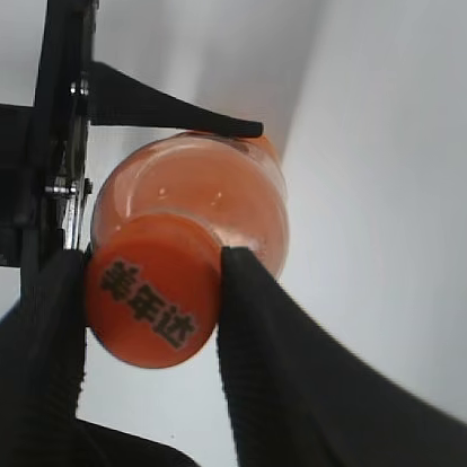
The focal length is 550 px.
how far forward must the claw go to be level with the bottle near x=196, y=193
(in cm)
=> 3.5 centimetres more.
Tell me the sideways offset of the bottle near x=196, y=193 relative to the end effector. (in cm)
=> From here, 1.2 centimetres to the right.
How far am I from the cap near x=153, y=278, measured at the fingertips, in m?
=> I'd put it at 0.009 metres.
